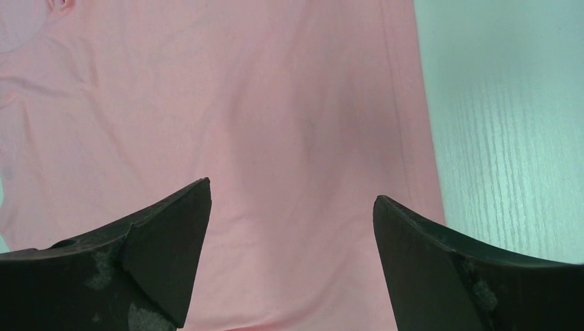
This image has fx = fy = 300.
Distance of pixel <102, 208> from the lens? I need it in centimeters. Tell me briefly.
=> Pixel <102, 208> is at a depth of 37.4 cm.
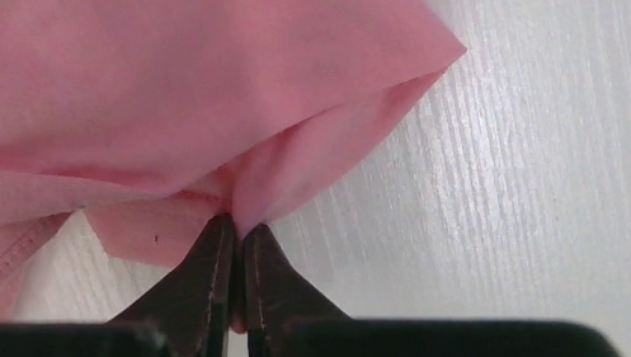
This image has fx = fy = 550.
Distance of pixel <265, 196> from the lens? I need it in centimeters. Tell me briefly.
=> Pixel <265, 196> is at a depth of 13.0 cm.
